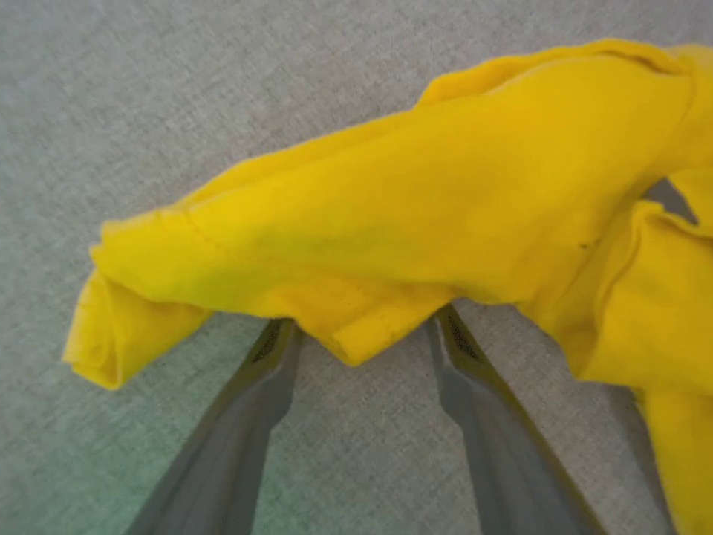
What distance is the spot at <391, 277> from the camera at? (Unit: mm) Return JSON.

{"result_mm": 83}

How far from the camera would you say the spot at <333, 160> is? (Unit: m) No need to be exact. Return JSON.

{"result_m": 0.07}

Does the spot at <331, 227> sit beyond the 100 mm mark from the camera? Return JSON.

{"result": false}

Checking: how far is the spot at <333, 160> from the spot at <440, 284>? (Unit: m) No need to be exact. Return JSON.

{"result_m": 0.04}

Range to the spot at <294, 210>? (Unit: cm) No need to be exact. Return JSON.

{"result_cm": 7}

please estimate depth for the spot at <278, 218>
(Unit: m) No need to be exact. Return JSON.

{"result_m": 0.07}

